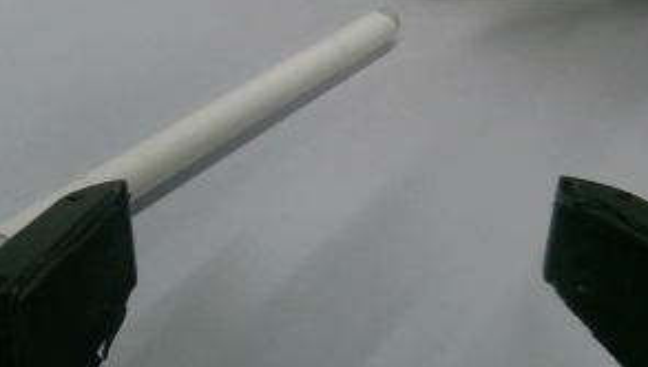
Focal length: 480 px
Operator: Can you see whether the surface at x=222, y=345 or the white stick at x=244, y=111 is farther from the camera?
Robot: white stick at x=244, y=111
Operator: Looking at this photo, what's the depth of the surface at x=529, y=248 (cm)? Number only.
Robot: 14.4
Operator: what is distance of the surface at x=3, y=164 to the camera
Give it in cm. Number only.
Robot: 13.4
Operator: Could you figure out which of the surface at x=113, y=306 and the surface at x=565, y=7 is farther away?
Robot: surface at x=565, y=7
